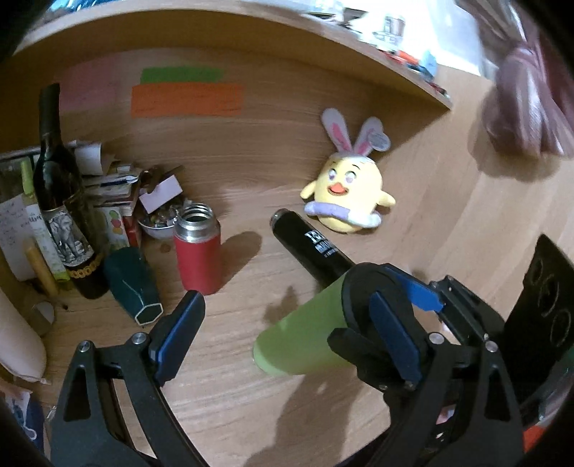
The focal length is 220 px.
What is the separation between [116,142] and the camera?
0.919 feet

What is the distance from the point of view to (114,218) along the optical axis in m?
0.255

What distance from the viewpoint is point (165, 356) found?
0.212 ft

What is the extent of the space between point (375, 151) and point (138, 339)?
55.6 cm

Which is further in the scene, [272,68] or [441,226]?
[441,226]

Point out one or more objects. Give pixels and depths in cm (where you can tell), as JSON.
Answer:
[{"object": "dark wine bottle", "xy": [57, 179]}, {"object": "dark green hexagonal cup", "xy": [133, 287], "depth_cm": 21.4}, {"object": "black round lid", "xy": [362, 294], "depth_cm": 12.2}, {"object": "wooden bench", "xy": [222, 395], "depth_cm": 19.1}]

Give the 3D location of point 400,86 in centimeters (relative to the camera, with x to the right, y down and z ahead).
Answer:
(20.4, -26.2, 29.3)

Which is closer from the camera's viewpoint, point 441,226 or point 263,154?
point 441,226

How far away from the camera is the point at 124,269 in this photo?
0.723ft

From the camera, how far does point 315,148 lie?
49.4 centimetres

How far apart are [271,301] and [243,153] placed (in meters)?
0.291

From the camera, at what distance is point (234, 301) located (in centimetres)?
30.5

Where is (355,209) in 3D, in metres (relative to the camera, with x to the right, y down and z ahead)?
(0.141, -0.046, 0.433)

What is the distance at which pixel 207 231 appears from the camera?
0.796 ft

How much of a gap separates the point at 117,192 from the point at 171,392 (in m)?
0.269

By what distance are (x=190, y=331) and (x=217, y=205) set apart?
0.407 m

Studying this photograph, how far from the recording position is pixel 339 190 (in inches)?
17.49
